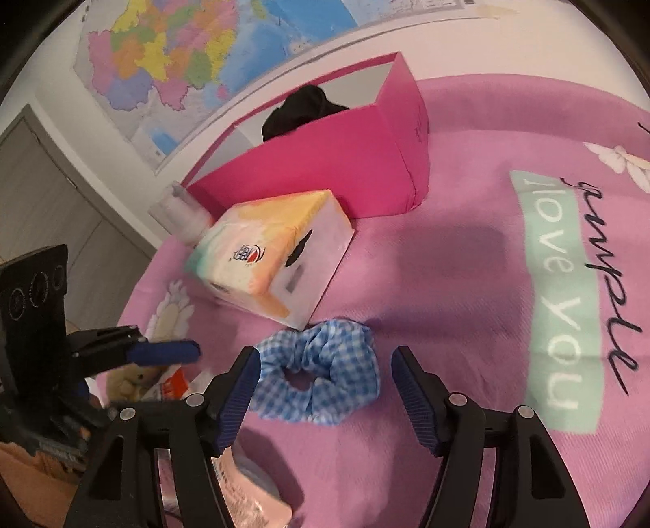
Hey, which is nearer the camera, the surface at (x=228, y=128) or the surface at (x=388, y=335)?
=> The surface at (x=388, y=335) is in front.
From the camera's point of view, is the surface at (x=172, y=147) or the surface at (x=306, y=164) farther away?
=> It's the surface at (x=172, y=147).
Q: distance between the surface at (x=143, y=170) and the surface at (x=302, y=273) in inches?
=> Estimated: 35.3 inches.
